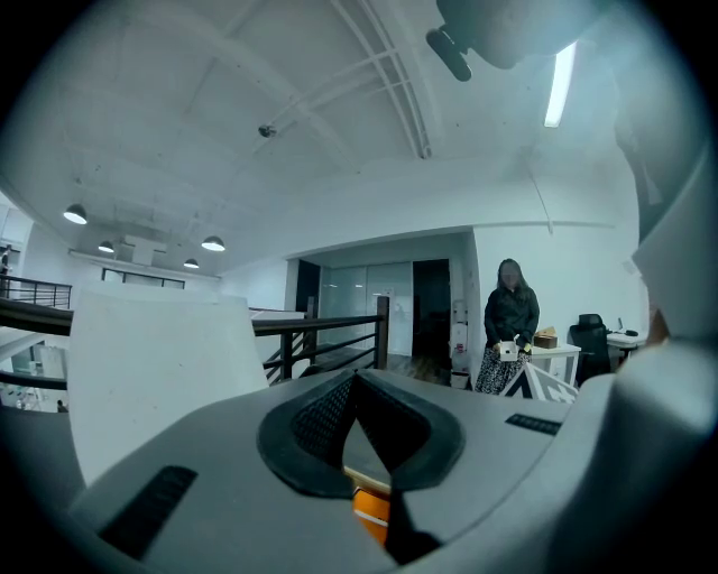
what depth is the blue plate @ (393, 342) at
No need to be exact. Not visible.
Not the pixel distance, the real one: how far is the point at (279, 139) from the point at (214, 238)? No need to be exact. About 2.3 m.
